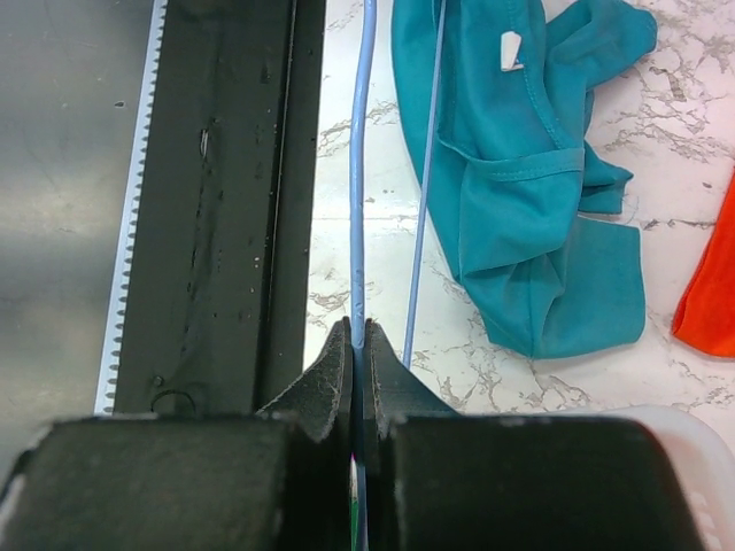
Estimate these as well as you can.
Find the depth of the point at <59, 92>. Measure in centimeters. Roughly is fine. about 41 centimeters
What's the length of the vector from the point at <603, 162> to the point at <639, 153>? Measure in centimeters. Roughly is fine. about 5 centimeters
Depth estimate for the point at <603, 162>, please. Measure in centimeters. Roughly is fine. about 34 centimeters
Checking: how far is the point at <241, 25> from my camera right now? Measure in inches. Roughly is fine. about 16 inches
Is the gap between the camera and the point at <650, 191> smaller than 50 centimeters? yep
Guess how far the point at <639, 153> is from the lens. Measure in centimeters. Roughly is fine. about 36 centimeters
